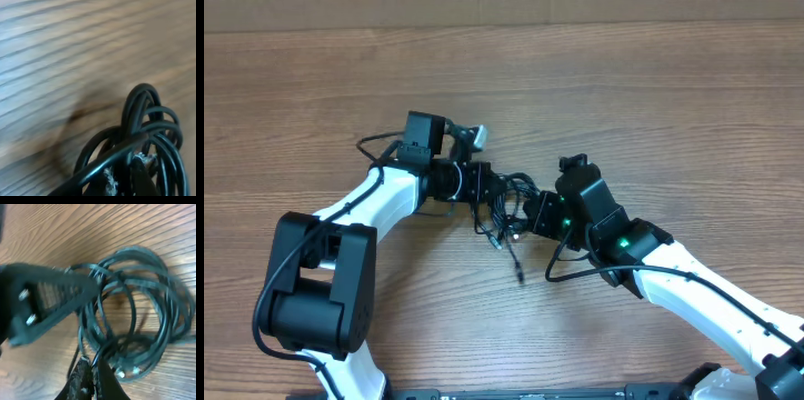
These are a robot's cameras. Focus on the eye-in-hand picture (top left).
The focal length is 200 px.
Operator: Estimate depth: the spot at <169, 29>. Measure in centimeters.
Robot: The spot at <169, 29> sits about 19.2 centimeters away.
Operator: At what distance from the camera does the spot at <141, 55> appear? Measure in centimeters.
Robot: I'd estimate 17.1 centimeters.
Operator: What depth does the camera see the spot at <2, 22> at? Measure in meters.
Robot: It's about 0.113 meters away.
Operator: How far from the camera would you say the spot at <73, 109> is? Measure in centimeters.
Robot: Approximately 13.8 centimeters.
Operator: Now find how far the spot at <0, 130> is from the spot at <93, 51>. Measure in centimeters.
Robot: roughly 7.5 centimeters
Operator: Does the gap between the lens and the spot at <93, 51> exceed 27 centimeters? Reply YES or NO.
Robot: NO.
